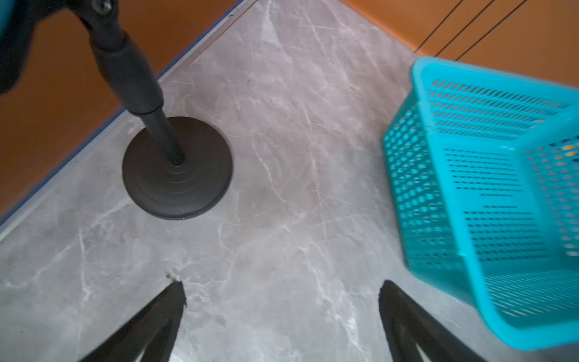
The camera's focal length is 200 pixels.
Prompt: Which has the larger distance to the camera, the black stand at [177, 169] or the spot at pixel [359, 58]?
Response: the spot at pixel [359, 58]

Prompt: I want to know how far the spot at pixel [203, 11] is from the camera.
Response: 0.300 meters

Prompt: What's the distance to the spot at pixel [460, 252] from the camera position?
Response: 0.161 meters

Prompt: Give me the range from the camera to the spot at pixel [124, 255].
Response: 0.200 meters

